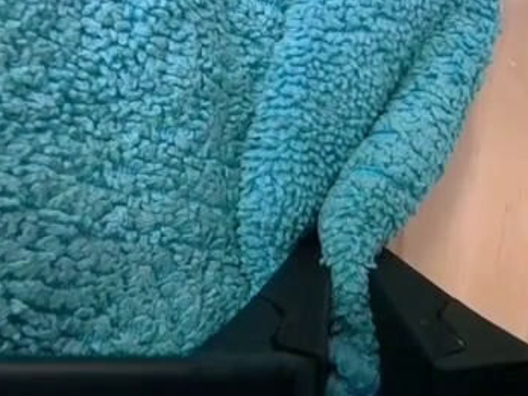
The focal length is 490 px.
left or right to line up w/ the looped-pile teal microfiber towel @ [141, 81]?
left
